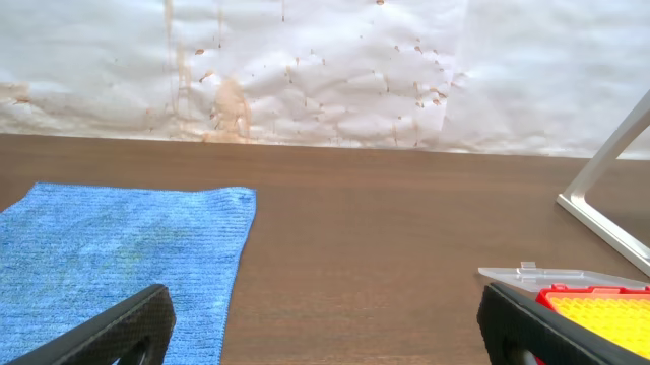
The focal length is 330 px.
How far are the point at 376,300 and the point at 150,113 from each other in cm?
51.6

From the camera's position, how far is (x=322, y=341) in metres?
0.276

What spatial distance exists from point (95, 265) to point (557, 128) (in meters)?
0.780

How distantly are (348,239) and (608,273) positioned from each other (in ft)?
0.970

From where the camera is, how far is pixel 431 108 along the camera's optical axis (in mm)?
608

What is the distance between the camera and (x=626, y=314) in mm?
248

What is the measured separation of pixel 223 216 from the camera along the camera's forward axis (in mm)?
411

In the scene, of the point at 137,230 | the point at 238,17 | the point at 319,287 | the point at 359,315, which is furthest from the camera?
the point at 238,17

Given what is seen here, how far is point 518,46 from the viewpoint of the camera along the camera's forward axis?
56.7 centimetres

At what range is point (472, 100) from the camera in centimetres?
60.5

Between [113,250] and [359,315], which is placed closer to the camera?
[359,315]

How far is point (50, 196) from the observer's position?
42.9cm

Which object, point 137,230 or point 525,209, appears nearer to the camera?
point 137,230

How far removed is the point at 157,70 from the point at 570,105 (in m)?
0.757

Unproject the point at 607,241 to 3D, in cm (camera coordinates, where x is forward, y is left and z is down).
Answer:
(41.7, -37.0, 7.5)

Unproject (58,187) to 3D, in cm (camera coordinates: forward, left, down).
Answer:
(44.9, 35.7, 0.5)

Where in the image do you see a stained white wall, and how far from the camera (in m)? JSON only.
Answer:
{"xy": [325, 71], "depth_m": 0.572}

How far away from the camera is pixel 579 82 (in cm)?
60.0
